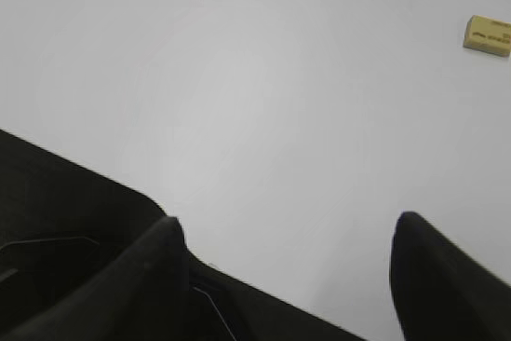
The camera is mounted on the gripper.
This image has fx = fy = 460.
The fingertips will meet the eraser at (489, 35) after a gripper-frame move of 14.5 cm to the right, 1.5 cm up and 22.7 cm forward.
